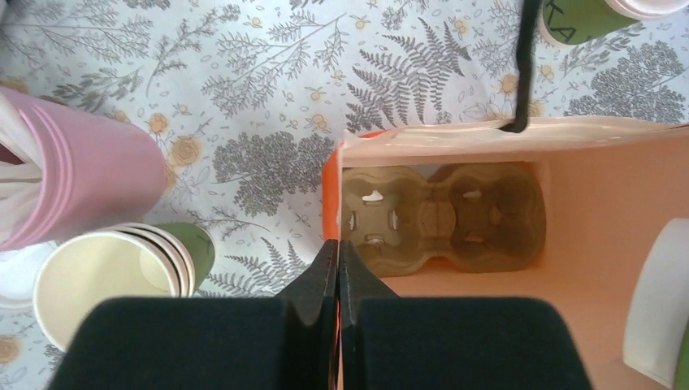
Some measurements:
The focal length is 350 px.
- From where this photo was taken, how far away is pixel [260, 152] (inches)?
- Seen from the camera, pixel [260, 152] lies at a depth of 14.5 inches.
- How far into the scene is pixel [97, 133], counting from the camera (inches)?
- The photo places pixel [97, 133] at a depth of 10.5 inches.
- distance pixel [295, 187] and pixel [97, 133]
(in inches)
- Straight-line distance, pixel [295, 187] to pixel [97, 133]: 7.0 inches.
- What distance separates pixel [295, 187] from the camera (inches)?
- The camera's distance to pixel [295, 187] comes out to 14.6 inches.
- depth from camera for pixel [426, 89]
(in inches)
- From the viewpoint of this photo, pixel [426, 89] is 14.7 inches away.
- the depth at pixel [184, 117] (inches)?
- The camera is separated from pixel [184, 117] by 14.2 inches.
